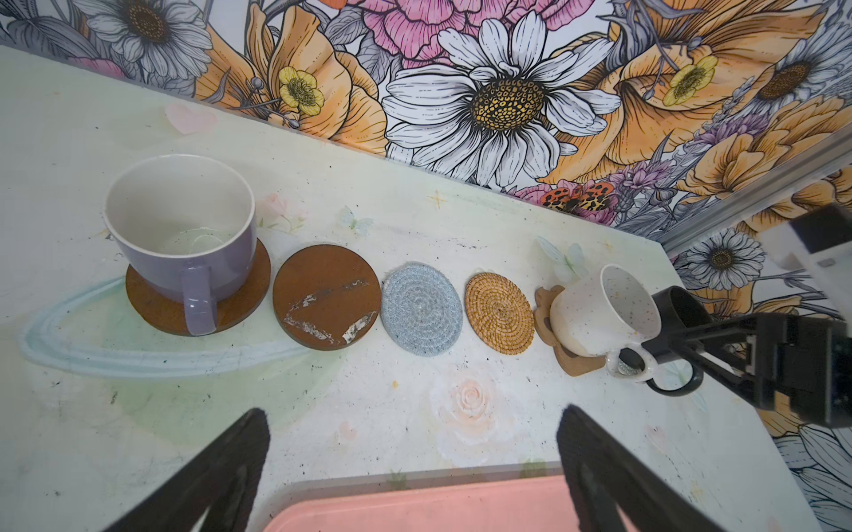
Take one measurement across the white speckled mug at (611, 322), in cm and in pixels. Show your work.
Physical size ≈ 10.9 cm
Edges: (592, 356), (636, 280)
Apparent size = √((636 - 592)² + (356 - 280)²) = 88 px
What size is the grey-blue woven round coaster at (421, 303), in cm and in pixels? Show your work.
Physical size ≈ 10.2 cm
Edges: (395, 271), (446, 349)
Apparent size = √((446 - 395)² + (349 - 271)²) = 93 px
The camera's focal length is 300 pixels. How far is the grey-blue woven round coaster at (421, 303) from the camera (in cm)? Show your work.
Distance from the camera = focal length · physical size / apparent size = 300 · 10.2 / 93 = 32.9 cm
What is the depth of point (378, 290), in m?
0.333
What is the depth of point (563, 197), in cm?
59.8
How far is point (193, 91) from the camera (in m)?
0.402
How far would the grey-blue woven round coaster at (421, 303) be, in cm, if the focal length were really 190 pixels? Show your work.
Distance from the camera = focal length · physical size / apparent size = 190 · 10.2 / 93 = 20.8 cm
